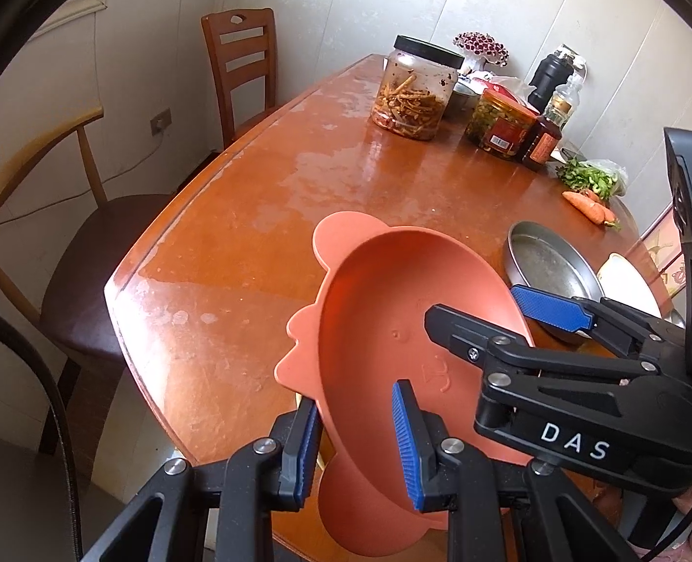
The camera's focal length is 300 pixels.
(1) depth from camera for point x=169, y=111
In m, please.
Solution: 0.871 metres
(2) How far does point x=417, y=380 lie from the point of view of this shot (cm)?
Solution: 14.1 centimetres
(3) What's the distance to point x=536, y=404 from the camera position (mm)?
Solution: 64 millimetres
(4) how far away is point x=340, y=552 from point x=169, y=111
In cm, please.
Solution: 129.1 centimetres
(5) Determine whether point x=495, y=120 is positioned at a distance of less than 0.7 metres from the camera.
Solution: yes
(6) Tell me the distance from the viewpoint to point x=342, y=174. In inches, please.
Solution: 10.9 inches
